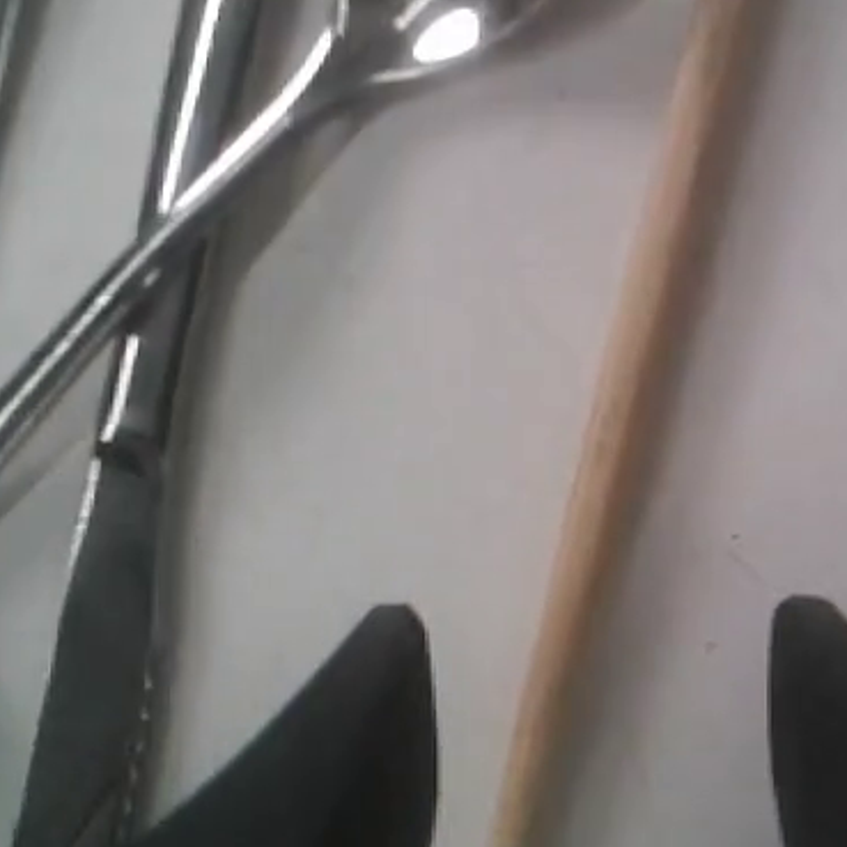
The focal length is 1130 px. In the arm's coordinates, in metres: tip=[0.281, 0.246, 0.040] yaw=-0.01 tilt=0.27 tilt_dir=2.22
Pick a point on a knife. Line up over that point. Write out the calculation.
Knife: at (83, 795)
Going straight down, the gripper lands at: (616, 641)
Offset right in the image ≈ -0.077 m
Offset up in the image ≈ -0.026 m
Image right, in the arm's axes = (cos(yaw), sin(yaw)) = (cos(-0.01), sin(-0.01)) = (1.000, -0.010)
Image up, in the arm's axes = (-sin(yaw), cos(yaw)) = (0.010, 1.000)
Move = offset right * image right + offset up * image up = -0.077 * (1.000, -0.010) + (-0.026) * (0.010, 1.000) = (-0.077, -0.025) m
Target = tip + move = (0.281, 0.246) + (-0.077, -0.025) = (0.204, 0.221) m
Distance to move = sqrt((-0.077)^2 + (-0.025)^2) = 0.081 m
Lined up already (within 0.02 m)? 0.081 >= 0.02, so no
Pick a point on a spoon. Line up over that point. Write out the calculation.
Spoon: at (421, 10)
Going straight down, the gripper lands at: (616, 641)
Offset right in the image ≈ -0.028 m
Offset up in the image ≈ 0.086 m
Image right, in the arm's axes = (cos(yaw), sin(yaw)) = (cos(-0.01), sin(-0.01)) = (1.000, -0.010)
Image up, in the arm's axes = (-sin(yaw), cos(yaw)) = (0.010, 1.000)
Move = offset right * image right + offset up * image up = -0.028 * (1.000, -0.010) + 0.086 * (0.010, 1.000) = (-0.027, 0.086) m
Target = tip + move = (0.281, 0.246) + (-0.027, 0.086) = (0.254, 0.332) m
Distance to move = sqrt((-0.027)^2 + 0.086^2) = 0.090 m
Lined up already (within 0.02 m)? 0.090 >= 0.02, so no
